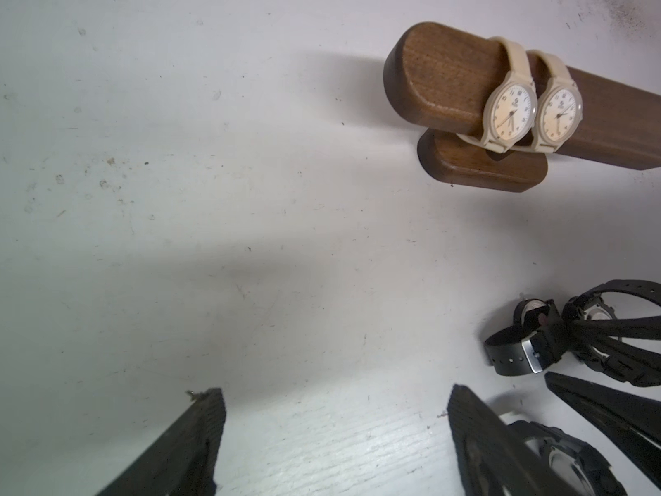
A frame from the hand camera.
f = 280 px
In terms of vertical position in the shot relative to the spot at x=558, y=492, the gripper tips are further up.
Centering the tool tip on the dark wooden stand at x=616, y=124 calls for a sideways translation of 0.196 meters to the right.
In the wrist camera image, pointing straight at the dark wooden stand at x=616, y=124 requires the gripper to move up.
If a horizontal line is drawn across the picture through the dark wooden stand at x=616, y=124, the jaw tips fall below it.
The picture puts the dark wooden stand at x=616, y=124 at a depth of 0.195 meters.
